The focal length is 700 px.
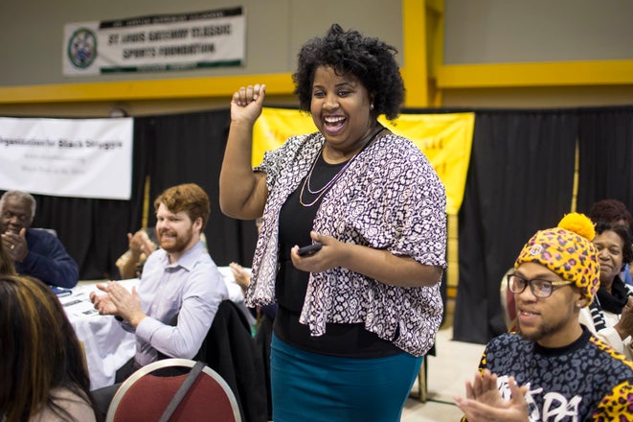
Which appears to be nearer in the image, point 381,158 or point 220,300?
point 381,158

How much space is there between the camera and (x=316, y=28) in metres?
8.22

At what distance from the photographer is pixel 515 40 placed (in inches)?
284

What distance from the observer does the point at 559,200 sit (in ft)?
20.1

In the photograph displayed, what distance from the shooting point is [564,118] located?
20.1ft

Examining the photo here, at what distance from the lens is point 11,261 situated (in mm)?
2382

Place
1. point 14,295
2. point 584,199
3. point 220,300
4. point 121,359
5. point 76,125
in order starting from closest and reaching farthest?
point 14,295 < point 220,300 < point 121,359 < point 584,199 < point 76,125

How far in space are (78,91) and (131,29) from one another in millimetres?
1112

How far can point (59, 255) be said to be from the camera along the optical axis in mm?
3849

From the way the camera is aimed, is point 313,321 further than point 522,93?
No

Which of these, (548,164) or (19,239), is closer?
(19,239)

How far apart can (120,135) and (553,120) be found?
4.69 m

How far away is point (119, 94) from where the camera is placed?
9.10 meters

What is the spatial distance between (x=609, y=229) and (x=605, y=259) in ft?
0.68

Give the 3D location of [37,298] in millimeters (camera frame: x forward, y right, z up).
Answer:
(1576, -634, -199)

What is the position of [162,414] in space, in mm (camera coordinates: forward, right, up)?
(1961, -436, -575)

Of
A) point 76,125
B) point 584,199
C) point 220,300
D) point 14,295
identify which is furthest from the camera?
point 76,125

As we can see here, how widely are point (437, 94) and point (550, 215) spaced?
78.3 inches

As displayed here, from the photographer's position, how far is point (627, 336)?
2.52 meters

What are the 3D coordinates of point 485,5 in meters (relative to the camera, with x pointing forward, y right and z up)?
(7.30, 1.76, 2.15)

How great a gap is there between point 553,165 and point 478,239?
36.4 inches

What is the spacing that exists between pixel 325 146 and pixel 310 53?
0.25 m

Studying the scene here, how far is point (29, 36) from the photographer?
397 inches
